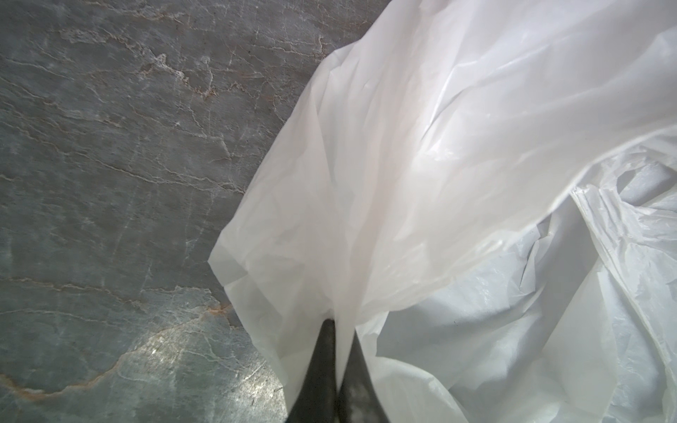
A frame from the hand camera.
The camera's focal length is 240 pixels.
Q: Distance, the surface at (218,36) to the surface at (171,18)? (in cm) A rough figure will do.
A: Straight line: 3 centimeters.
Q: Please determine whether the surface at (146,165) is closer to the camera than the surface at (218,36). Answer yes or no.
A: yes
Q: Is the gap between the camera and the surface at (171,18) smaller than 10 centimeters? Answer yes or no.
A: no
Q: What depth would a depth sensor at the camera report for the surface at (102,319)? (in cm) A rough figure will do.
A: Maybe 12 centimeters.
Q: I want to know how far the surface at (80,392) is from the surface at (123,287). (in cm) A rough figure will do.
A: They're about 5 centimeters apart.
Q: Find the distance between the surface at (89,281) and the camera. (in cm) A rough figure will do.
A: Around 12 centimeters.
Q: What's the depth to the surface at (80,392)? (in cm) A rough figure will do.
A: Approximately 12 centimeters.
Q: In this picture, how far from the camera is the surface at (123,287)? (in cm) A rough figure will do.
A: That's 13 centimeters.
